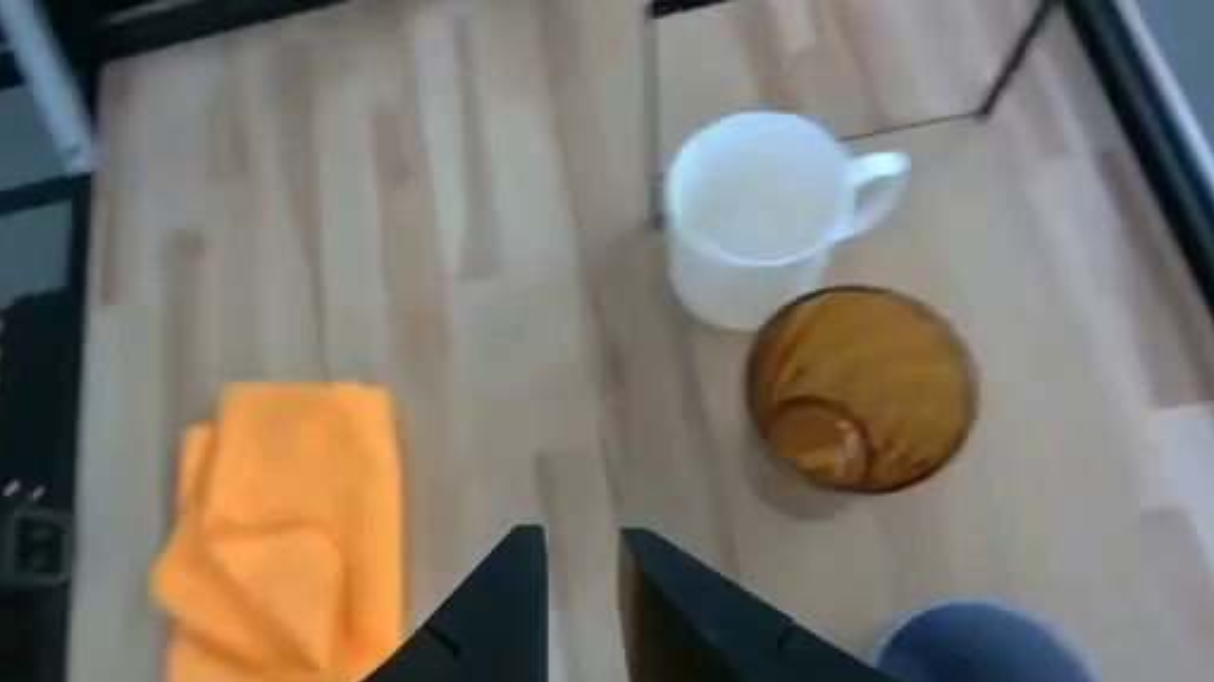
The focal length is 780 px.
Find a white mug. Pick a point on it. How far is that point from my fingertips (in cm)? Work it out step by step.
Where the fingertips would meet: pixel (602, 559), depth: about 10.9 cm
White mug: pixel (771, 194), depth: about 39.1 cm
Ahead = object depth - fingertip depth = 39.1 - 10.9 = 28.2 cm
Right of the fingertips: about 11.3 cm
Down from the fingertips: about -13.6 cm
Total distance = sqrt(ahead^2 + right^2 + down^2) = sqrt(28.2^2 + 11.3^2 + (-13.6)^2) = 33.3 cm
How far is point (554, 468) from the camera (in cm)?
48.6
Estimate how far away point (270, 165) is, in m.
0.598
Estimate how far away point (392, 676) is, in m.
0.064
